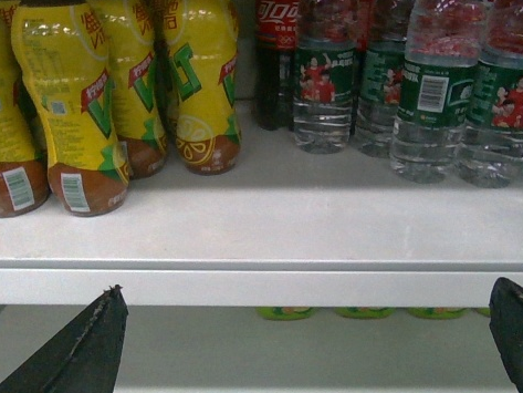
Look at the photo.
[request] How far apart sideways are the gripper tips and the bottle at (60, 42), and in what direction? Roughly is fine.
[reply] left: 0.15 m
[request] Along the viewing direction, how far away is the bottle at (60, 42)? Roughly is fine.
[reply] approximately 0.31 m
